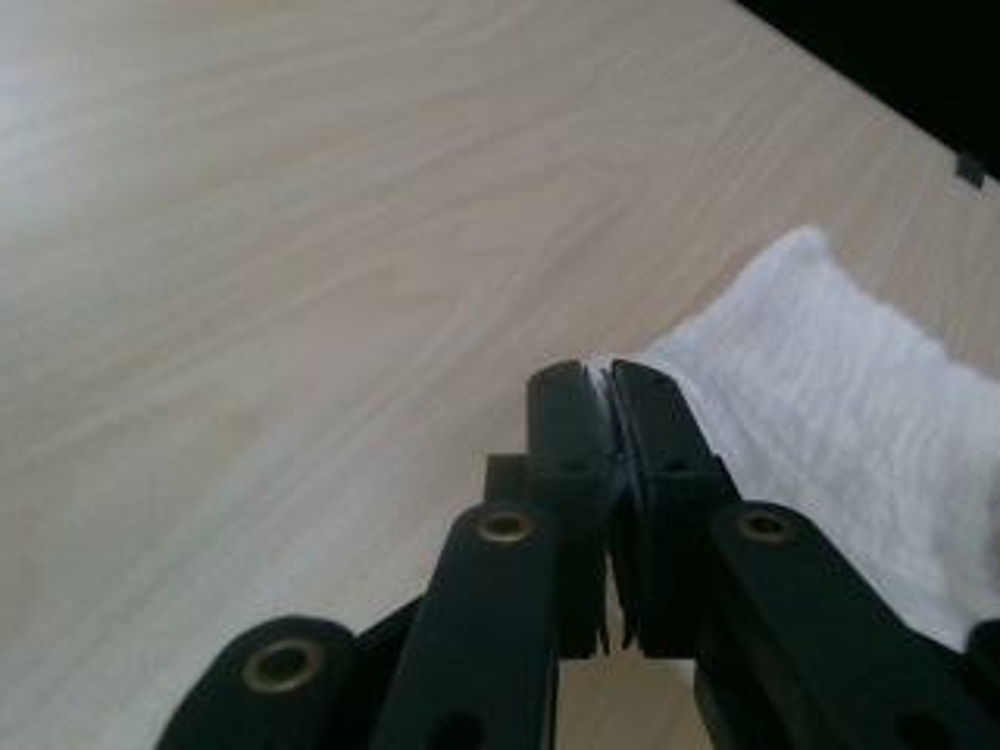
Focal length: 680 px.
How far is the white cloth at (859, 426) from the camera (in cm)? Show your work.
Real size ≈ 14.1 cm
Edges: (712, 304), (996, 539)
Size in the image = √((996 - 712)² + (539 - 304)²) = 369 px
Distance = focal length · real size / size in the image = 680 · 14.1 / 369 = 26.0 cm
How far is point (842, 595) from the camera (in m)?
0.06
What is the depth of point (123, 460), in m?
0.17
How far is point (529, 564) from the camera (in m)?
0.07
